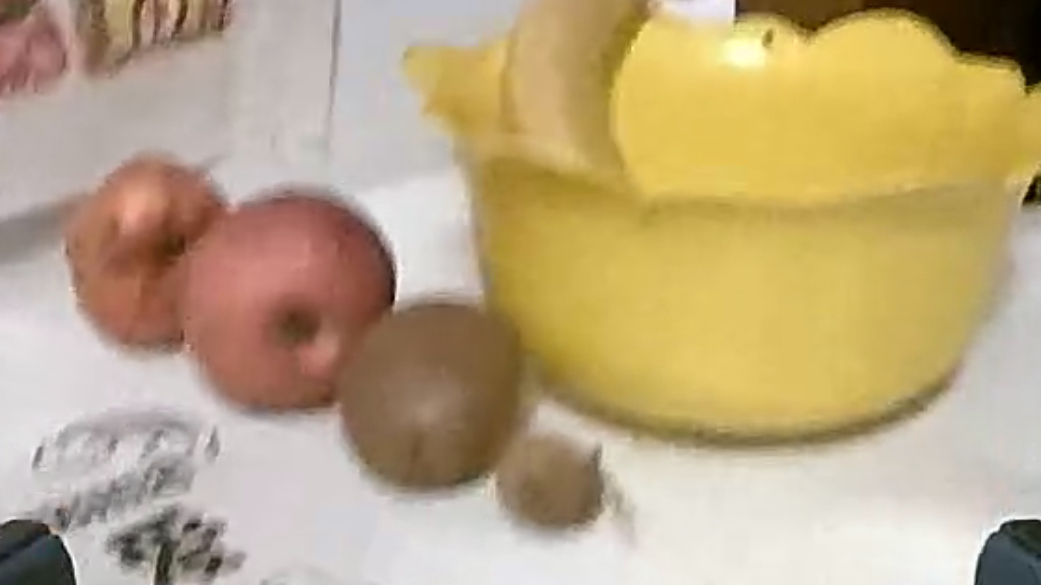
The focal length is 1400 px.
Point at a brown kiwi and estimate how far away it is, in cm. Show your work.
Pixel: (431, 397)
Opposite edges: (431, 300), (431, 490)
Apparent span = 490 - 300 = 190 px
Real span ≈ 5.6 cm
Distance = focal length · real span / apparent span = 1400 · 5.6 / 190 = 41.3 cm
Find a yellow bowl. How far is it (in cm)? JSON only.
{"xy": [792, 254], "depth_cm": 36.8}
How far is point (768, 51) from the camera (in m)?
0.54
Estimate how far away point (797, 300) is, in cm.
37.8
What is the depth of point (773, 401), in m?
0.40
